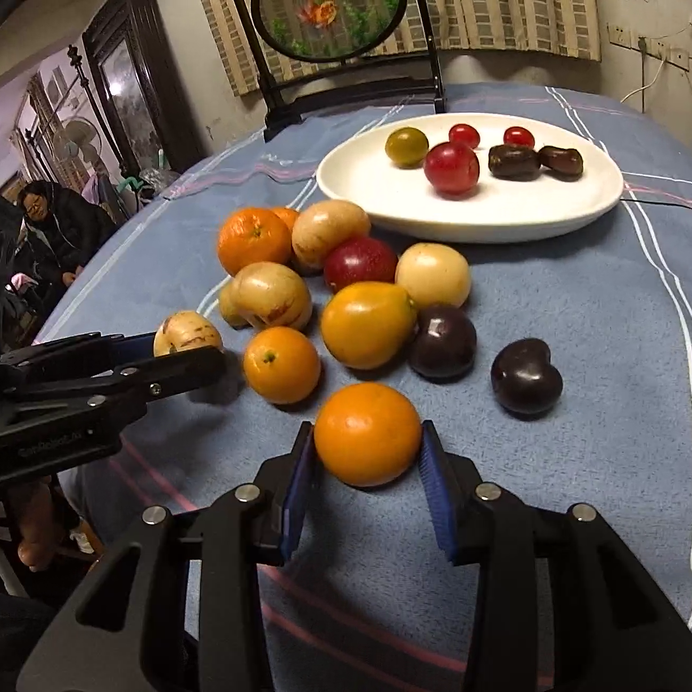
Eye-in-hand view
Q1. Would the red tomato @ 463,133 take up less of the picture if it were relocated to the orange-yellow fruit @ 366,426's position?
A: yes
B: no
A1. B

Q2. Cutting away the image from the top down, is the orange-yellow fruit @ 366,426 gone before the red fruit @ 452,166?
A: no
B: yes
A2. A

